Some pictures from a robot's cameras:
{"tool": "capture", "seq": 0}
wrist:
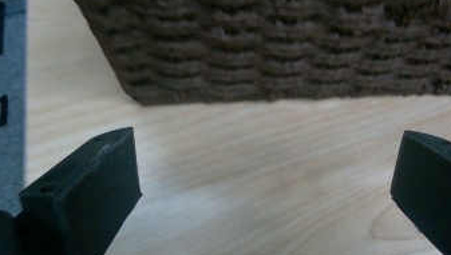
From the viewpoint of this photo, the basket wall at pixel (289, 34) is 0.133 m away.
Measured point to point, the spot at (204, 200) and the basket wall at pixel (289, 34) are 0.089 m apart.
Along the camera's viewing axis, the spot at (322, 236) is 0.133 m out.
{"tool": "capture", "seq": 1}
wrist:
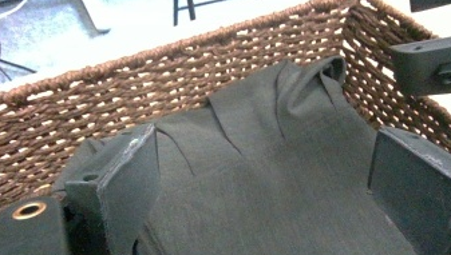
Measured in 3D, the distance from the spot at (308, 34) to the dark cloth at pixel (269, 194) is 0.160 m.
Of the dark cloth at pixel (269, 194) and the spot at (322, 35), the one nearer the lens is the dark cloth at pixel (269, 194).
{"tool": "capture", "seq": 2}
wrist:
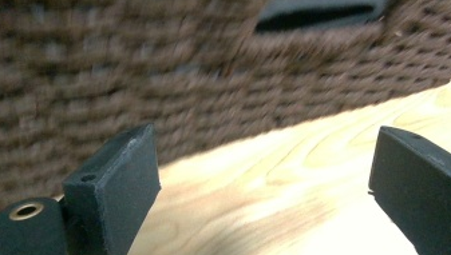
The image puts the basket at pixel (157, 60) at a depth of 0.107 m.
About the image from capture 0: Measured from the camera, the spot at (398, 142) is 0.158 m away.
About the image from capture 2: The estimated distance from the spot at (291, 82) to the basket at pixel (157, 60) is 0.073 m.
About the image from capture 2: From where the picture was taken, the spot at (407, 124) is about 0.207 m away.
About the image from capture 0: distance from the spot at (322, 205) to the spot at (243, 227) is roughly 0.041 m
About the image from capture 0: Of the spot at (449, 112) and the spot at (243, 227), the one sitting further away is the spot at (449, 112).
